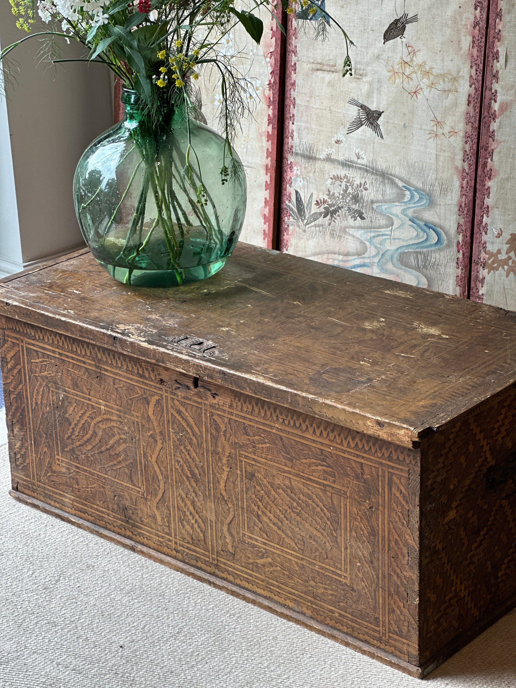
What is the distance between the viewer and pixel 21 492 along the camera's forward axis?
80.7 inches

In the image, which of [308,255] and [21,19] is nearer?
[21,19]

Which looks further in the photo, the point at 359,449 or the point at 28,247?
the point at 28,247

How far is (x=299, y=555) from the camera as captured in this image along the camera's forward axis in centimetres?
161

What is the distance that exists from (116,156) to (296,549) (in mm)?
805

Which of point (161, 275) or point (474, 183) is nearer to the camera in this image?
point (161, 275)

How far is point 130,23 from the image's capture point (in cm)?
162

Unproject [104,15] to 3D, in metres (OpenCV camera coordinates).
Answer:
(-0.26, -0.56, 1.60)

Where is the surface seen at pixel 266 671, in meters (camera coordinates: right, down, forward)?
(0.02, 0.55, 1.56)

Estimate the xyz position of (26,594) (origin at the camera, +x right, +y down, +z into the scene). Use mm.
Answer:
(-438, 473, 1758)

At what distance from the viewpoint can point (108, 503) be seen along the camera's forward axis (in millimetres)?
1883

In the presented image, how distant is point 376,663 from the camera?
157 cm

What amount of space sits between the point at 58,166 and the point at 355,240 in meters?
1.07

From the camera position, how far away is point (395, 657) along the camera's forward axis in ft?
5.10

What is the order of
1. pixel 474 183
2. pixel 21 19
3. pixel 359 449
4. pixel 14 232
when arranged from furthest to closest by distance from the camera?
pixel 14 232 > pixel 474 183 > pixel 21 19 > pixel 359 449

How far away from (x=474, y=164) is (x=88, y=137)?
1.41 meters

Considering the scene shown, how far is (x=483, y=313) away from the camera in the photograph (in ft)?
5.83

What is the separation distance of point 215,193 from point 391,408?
0.60 m

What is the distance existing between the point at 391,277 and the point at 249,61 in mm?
786

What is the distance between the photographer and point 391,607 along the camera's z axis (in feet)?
4.96

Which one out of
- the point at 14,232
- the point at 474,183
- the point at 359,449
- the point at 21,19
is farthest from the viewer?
the point at 14,232

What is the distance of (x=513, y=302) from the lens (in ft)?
8.45

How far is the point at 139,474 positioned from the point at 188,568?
205 millimetres
